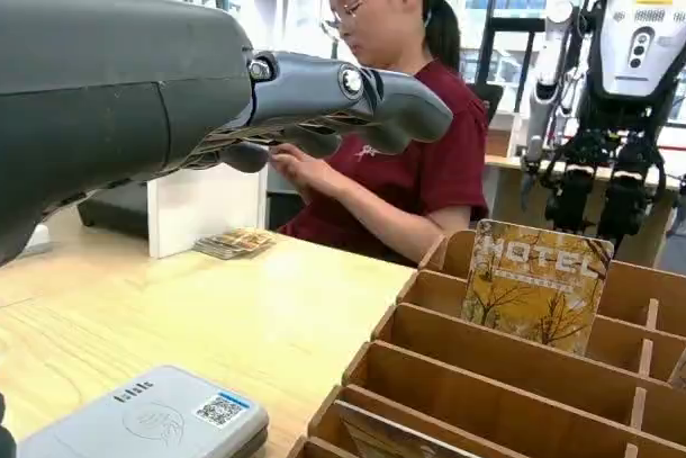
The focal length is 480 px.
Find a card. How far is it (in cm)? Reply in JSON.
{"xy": [538, 269], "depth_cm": 20.3}
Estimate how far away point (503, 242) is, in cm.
20.7
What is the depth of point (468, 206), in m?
0.791
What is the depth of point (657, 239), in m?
1.933
